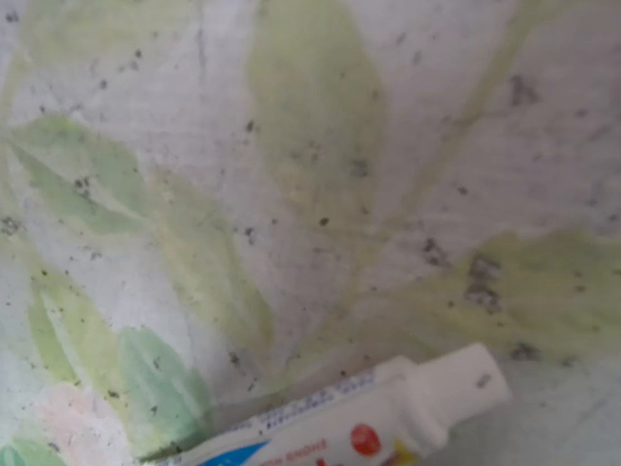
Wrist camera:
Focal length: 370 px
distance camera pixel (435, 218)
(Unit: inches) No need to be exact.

Roughly 3 in.

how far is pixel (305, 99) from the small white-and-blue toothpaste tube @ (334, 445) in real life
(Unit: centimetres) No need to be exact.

Roughly 7 cm.

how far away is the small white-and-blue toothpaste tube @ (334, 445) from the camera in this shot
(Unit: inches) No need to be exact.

Roughly 3 in.

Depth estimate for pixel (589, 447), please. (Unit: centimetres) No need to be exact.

Roughly 9 cm.

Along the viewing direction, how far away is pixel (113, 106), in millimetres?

Roughly 82 mm.

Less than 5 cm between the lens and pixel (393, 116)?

No.

